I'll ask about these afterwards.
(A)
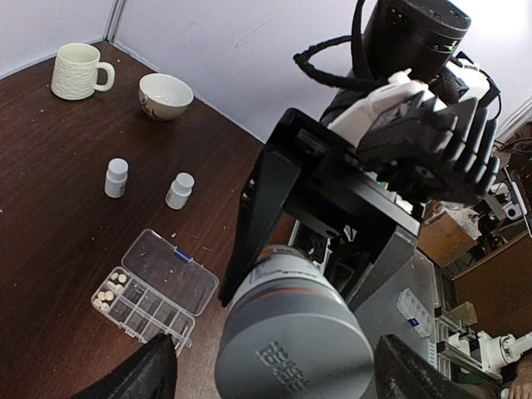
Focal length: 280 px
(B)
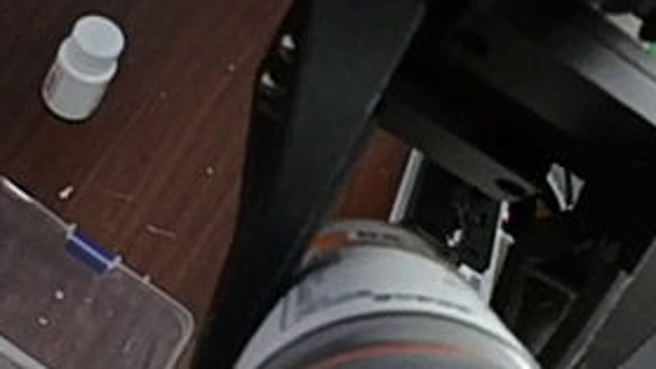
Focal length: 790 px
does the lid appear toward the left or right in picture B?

Left.

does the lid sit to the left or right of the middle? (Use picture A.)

Left.

